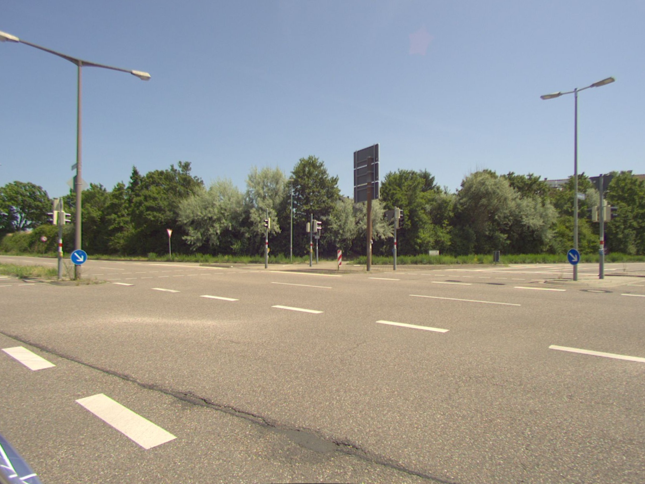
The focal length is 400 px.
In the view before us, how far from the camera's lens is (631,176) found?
50.8 metres

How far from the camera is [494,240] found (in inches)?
1741

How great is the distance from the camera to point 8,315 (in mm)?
8316

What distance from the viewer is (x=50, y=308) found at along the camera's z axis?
9.11m

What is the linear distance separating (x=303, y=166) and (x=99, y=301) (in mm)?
29759

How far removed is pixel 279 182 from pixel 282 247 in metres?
6.12

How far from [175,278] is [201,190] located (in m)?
24.4

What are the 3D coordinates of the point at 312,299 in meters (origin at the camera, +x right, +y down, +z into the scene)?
(-0.26, 1.44, 10.30)

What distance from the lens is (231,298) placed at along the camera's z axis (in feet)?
34.3

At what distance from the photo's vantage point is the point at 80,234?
5089 cm

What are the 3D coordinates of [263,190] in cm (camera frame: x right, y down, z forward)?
(-590, -499, 3972)

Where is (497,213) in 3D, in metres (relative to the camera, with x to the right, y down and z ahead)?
(19.11, -2.98, 44.48)

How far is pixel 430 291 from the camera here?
12231mm

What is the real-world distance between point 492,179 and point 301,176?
19487 millimetres

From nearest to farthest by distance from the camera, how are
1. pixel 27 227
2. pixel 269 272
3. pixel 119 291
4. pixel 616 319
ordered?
pixel 616 319
pixel 119 291
pixel 269 272
pixel 27 227

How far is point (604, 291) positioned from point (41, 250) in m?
67.9

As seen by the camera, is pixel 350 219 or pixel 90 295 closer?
pixel 90 295

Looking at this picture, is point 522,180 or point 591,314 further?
point 522,180

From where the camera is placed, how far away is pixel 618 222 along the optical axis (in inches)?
1895

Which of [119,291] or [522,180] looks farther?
[522,180]

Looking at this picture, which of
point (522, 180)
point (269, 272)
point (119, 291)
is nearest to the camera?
point (119, 291)

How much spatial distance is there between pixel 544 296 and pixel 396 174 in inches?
1220

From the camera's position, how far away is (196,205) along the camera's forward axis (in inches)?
1563
